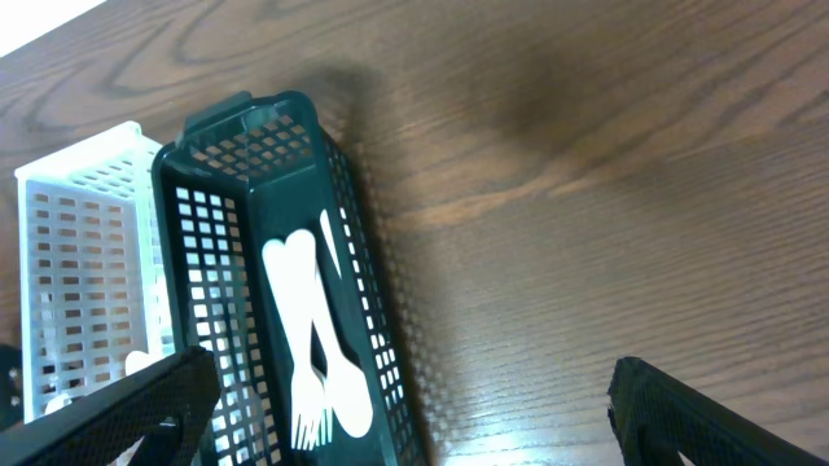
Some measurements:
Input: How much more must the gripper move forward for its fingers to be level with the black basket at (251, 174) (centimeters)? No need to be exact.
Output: 25
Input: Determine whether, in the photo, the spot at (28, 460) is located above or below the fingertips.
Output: Below
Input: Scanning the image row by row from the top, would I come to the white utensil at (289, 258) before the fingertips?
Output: Yes
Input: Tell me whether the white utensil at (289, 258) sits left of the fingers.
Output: Yes
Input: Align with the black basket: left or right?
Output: left
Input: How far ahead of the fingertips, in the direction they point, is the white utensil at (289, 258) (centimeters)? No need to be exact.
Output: 21
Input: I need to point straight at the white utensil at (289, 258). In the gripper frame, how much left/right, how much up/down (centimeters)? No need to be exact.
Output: 10 left / 8 down
